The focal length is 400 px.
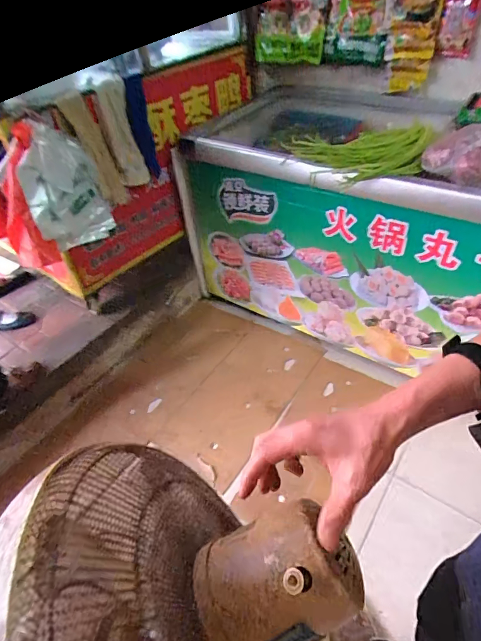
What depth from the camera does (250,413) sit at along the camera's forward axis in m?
1.545

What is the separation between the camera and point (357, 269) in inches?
54.39

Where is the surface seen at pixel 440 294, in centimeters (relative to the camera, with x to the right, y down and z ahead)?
(63.0, -8.0, 124.2)

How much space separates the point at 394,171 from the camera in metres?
1.109

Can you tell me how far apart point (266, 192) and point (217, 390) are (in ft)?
2.670

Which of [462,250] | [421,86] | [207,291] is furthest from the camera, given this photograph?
[207,291]

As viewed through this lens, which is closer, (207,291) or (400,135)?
(400,135)

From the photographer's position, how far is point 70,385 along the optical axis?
4.961 feet

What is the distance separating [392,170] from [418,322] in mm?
528

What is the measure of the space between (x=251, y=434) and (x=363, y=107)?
1.345m

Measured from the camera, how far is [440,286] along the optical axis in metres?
1.227

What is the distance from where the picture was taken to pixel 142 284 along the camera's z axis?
178.4 centimetres

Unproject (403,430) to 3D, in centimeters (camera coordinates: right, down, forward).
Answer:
(14.8, 10.0, 36.0)

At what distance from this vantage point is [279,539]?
1.207 feet

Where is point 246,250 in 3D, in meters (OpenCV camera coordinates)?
(0.025, -0.288, 1.617)

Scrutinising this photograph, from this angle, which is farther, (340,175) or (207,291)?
(207,291)

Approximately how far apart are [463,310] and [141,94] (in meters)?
1.300

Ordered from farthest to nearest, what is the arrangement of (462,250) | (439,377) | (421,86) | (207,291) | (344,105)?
(207,291), (344,105), (421,86), (462,250), (439,377)

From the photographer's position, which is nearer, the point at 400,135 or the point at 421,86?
the point at 400,135

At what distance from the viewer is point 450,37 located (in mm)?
1270

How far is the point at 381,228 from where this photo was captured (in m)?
1.216

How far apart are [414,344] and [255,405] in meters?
0.635

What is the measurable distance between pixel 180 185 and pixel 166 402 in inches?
34.47
